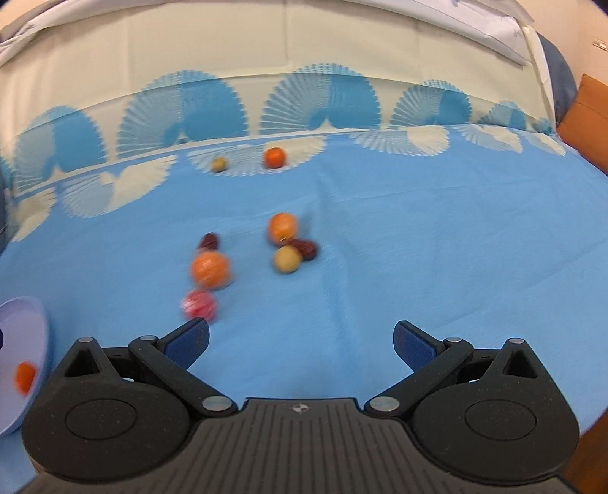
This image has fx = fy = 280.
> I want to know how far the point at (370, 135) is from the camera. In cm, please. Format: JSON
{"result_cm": 55.6}
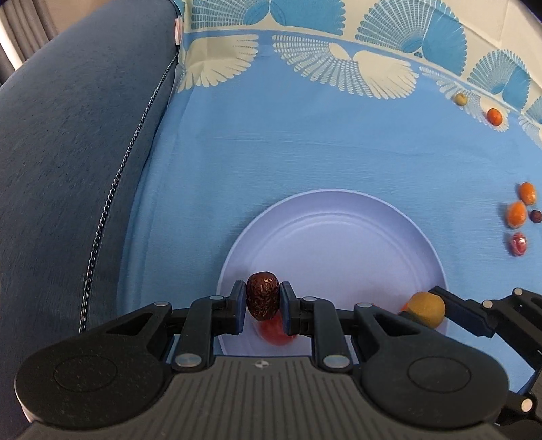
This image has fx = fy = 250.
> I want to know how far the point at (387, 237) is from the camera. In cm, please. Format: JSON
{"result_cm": 21.4}
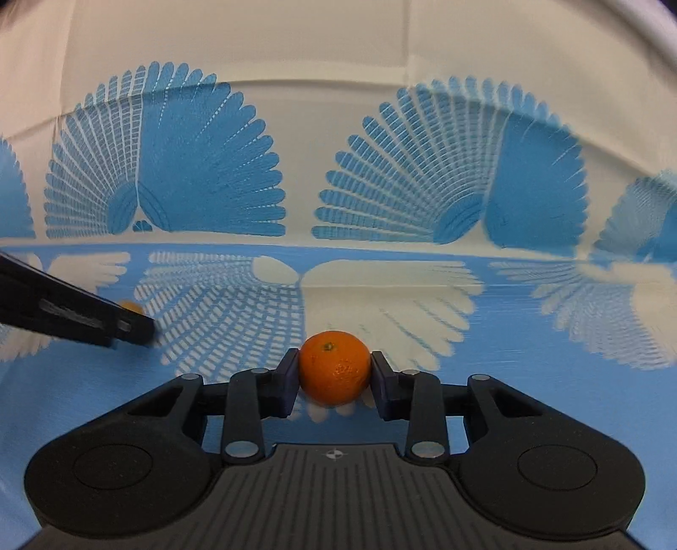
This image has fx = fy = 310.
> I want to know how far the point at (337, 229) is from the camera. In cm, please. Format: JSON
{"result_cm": 26.1}
